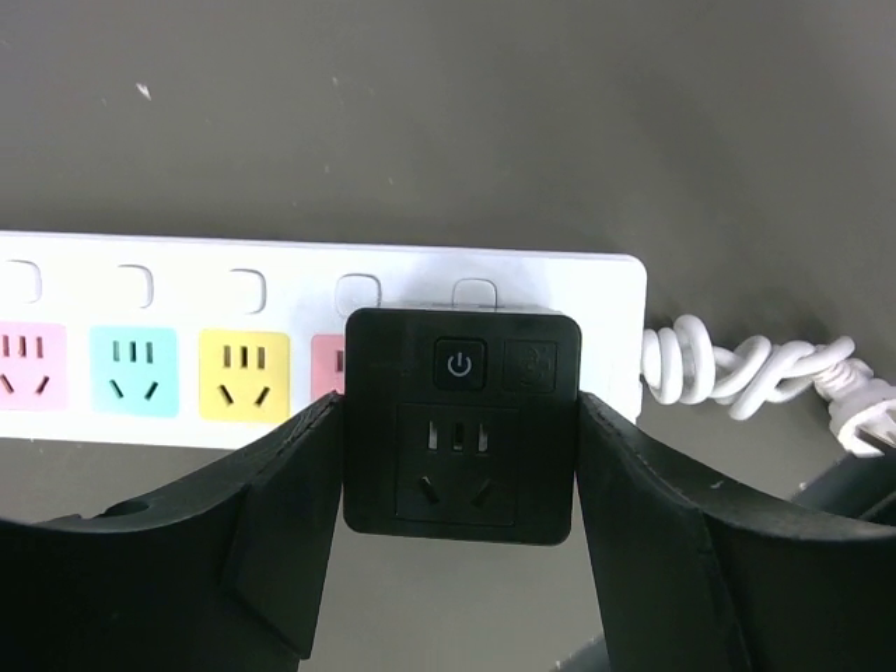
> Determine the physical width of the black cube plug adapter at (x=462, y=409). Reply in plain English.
My estimate is 5.9cm.
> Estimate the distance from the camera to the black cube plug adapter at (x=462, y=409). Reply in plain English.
It's about 13.8cm away.
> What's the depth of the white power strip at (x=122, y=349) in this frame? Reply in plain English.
Approximately 20.0cm.
